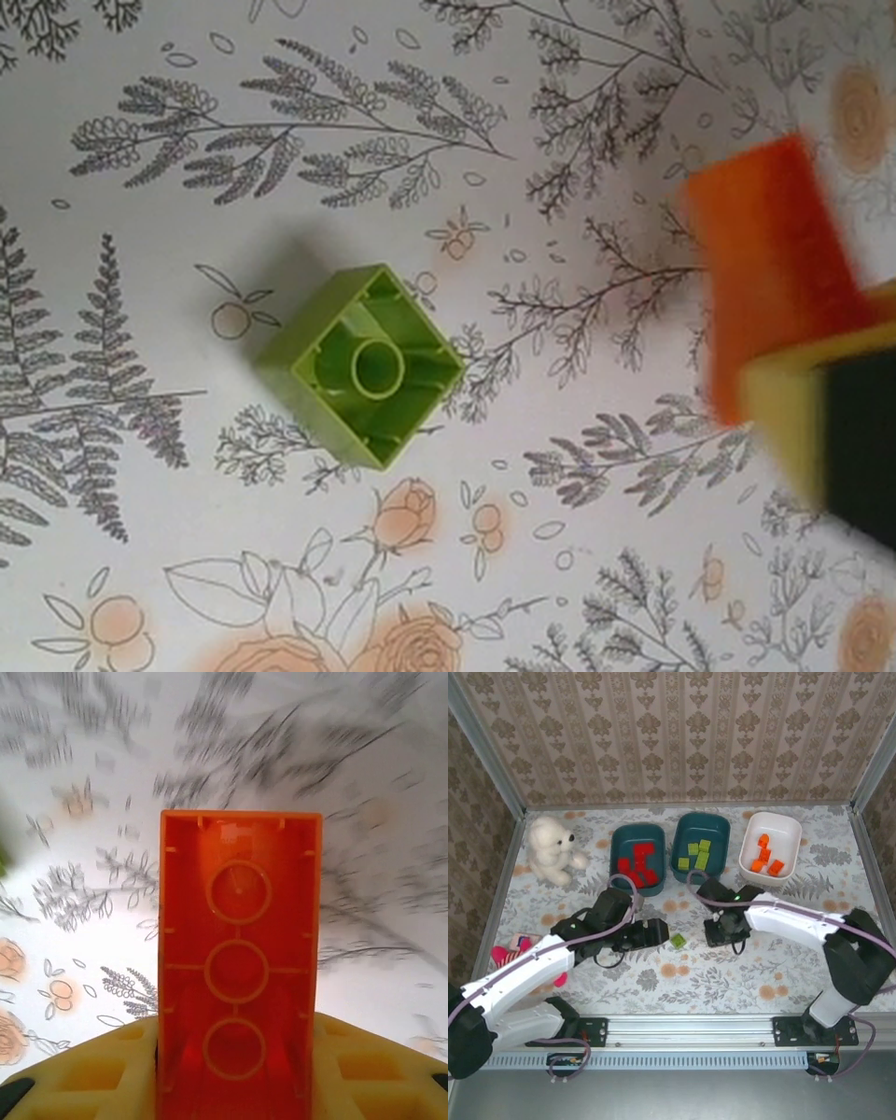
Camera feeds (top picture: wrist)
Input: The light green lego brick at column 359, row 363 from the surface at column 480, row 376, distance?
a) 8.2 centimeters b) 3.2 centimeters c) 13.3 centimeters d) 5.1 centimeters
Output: d
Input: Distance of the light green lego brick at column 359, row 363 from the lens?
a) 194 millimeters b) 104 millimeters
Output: a
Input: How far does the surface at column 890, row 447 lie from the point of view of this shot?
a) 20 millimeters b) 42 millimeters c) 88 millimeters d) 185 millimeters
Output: d
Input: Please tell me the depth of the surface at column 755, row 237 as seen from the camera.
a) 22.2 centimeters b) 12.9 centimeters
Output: a
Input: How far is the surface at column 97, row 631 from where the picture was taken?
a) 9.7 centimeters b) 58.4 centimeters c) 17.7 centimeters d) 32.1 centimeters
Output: c
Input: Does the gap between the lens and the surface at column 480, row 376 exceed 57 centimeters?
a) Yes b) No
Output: b
